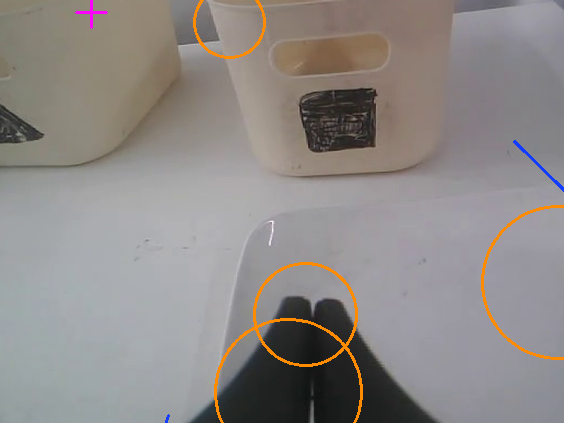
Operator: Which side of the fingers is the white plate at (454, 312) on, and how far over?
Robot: right 8.8 cm
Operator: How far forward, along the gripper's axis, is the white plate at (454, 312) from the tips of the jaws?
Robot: 17.3 cm
